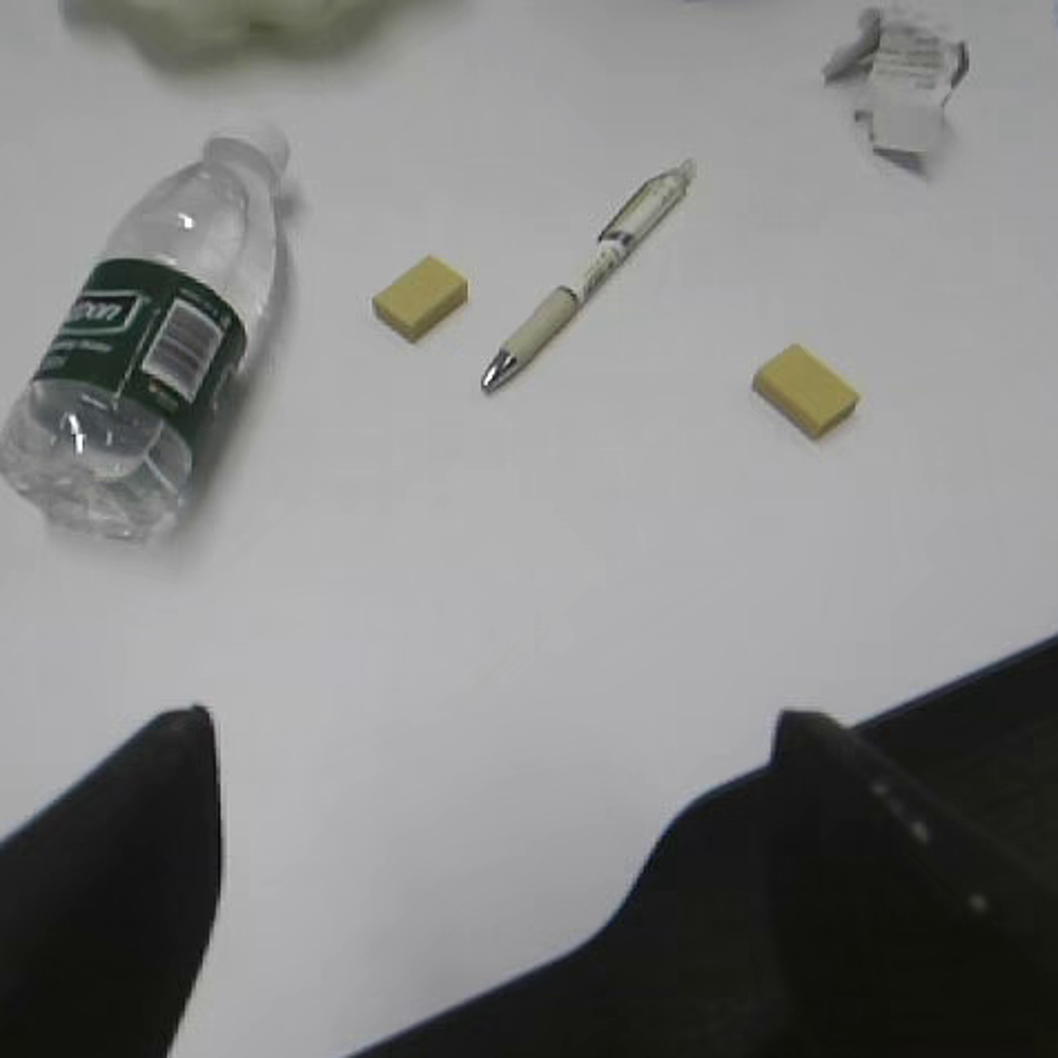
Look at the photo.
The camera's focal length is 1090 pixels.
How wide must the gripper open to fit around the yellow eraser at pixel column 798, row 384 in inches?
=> That'd be about 1.3 inches.
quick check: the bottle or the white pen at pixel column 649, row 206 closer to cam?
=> The bottle is closer to the camera.
